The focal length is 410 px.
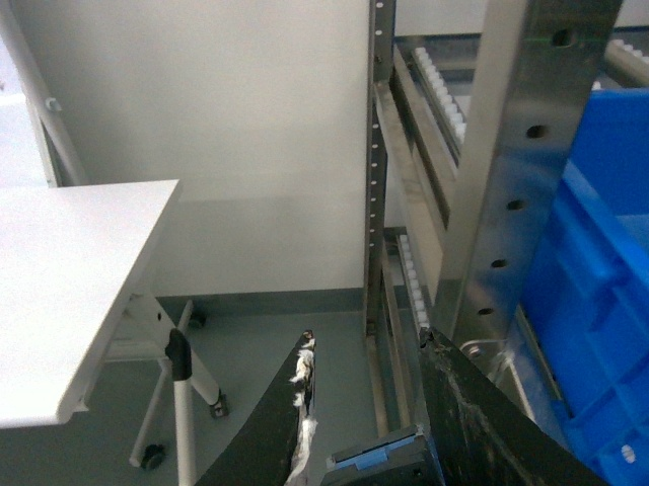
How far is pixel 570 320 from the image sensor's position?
0.325 m

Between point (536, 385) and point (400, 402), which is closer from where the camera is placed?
point (536, 385)

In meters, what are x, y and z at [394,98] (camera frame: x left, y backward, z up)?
(-0.117, -0.796, 0.307)

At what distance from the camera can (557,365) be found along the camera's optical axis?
35.6 centimetres

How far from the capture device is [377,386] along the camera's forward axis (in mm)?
1127

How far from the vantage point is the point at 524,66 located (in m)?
0.210

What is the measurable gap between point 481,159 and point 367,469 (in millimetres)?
209

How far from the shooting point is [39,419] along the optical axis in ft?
1.316

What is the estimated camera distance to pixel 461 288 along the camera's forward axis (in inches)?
12.45

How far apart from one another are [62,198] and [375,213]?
0.629 m

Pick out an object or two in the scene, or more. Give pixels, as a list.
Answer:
- white folding worktop [71, 273]

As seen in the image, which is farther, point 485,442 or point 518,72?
point 518,72

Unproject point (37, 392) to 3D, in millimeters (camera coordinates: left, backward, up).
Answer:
(306, -422, -140)

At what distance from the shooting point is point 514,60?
0.211 meters

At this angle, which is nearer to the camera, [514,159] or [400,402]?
[514,159]

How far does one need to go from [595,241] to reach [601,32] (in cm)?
12.6

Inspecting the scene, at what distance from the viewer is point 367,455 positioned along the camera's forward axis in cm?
10.7

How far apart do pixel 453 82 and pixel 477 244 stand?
76.5 centimetres
